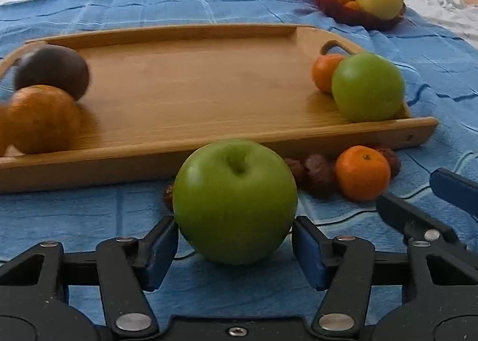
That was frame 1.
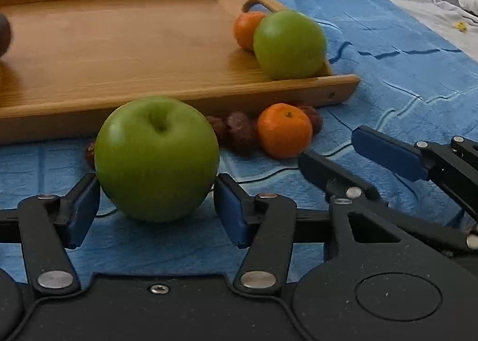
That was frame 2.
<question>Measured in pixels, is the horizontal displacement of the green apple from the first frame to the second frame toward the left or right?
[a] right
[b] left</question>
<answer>b</answer>
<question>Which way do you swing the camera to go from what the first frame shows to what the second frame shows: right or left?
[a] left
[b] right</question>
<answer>b</answer>
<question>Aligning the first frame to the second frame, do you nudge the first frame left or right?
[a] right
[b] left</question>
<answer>b</answer>
